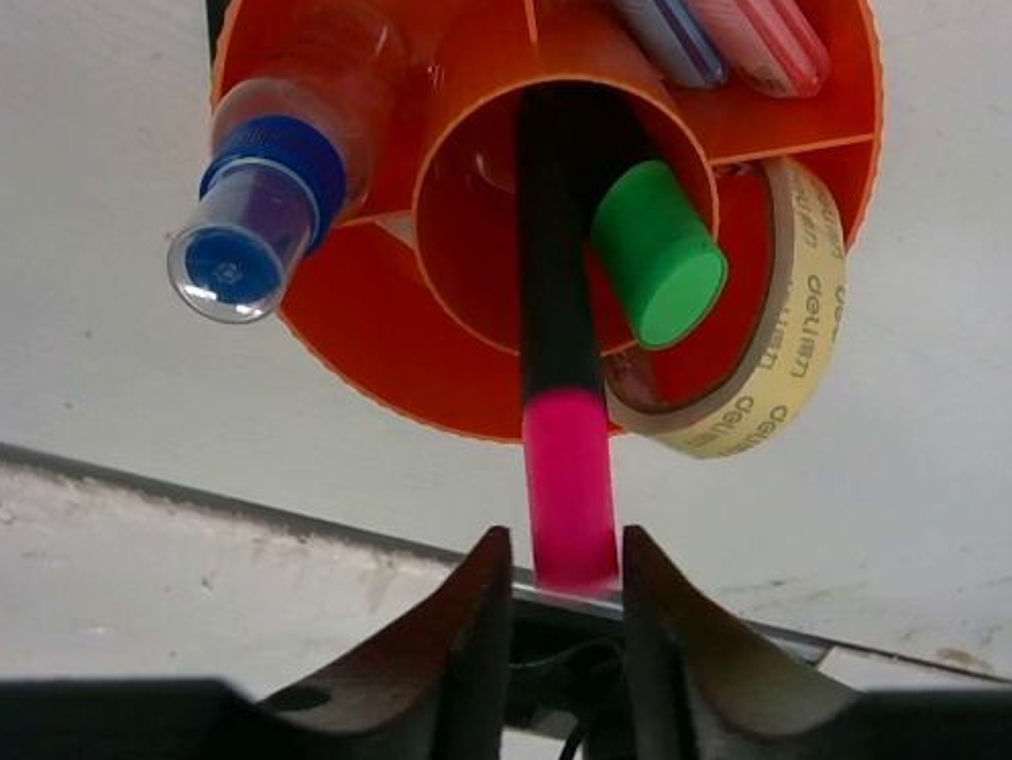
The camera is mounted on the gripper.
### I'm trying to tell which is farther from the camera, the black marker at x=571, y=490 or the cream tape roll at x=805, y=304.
cream tape roll

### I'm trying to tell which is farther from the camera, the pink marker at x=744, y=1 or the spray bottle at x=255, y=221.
pink marker

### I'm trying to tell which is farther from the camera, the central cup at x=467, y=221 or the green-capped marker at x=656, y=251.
central cup

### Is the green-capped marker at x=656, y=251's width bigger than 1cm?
Yes

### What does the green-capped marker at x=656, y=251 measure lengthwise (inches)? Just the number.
1.4

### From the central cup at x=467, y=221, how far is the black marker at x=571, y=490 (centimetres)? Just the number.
8.7

